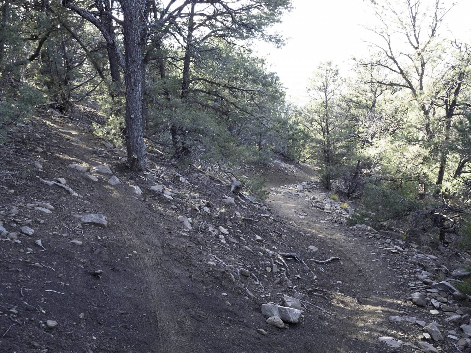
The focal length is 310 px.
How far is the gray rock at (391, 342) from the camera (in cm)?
419.5
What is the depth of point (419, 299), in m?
5.37
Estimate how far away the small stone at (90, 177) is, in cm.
634.4
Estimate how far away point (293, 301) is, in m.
4.99
